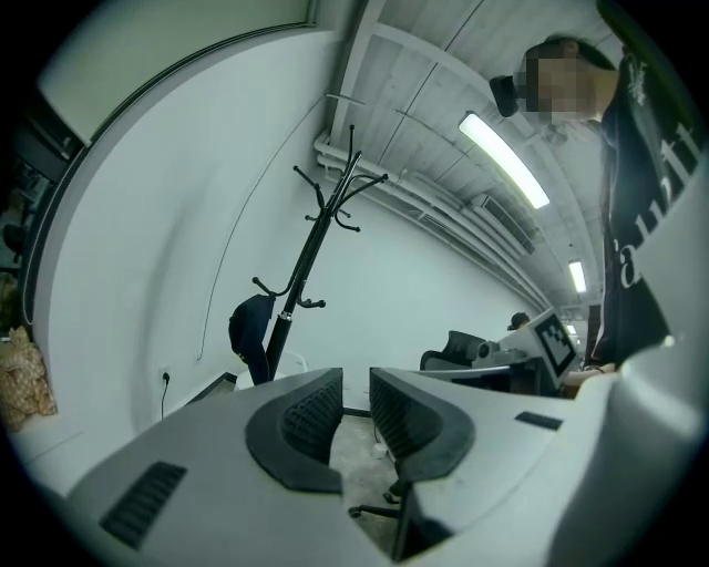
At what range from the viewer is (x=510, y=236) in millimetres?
1779

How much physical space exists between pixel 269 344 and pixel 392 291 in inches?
64.87

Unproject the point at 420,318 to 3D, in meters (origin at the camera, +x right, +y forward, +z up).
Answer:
(0.812, 2.027, -0.440)

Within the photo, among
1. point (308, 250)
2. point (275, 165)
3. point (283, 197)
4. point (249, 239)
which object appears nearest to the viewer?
point (308, 250)

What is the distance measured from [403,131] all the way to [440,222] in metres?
1.16

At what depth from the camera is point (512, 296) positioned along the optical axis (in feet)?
8.72

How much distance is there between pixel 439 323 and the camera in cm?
209.5

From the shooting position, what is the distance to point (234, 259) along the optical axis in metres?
1.05

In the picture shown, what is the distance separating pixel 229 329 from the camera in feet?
1.42

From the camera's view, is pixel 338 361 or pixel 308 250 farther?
pixel 338 361

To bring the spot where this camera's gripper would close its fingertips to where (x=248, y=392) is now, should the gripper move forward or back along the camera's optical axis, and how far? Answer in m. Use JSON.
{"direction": "back", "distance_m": 0.046}

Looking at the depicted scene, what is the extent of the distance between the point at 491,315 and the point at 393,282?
78.80 inches

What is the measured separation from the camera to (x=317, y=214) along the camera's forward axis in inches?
72.24

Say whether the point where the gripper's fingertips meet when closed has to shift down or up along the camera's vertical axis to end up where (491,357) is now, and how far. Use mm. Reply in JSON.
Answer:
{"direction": "down", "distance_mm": 27}

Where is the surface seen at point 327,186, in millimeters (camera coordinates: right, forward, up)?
(-365, 1905, 1221)

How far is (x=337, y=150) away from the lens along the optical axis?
1.45 meters

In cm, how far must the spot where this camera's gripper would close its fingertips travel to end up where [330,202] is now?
60.6

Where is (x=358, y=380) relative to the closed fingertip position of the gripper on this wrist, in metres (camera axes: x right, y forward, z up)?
(0.013, 1.652, -1.057)

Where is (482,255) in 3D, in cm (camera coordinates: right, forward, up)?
(209.2, 237.9, 47.7)

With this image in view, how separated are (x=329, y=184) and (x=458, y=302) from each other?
240.5cm

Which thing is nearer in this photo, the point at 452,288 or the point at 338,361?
the point at 338,361

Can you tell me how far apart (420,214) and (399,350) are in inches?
70.03

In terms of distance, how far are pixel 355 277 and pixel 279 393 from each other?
1803 mm

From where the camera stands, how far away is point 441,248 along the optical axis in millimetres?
2244

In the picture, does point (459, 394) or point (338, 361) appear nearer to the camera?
point (459, 394)

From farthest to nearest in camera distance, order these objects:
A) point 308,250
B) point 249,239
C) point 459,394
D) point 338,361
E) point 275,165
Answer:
point 338,361 > point 249,239 > point 275,165 > point 308,250 > point 459,394

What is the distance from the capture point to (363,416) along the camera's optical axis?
1.70 metres
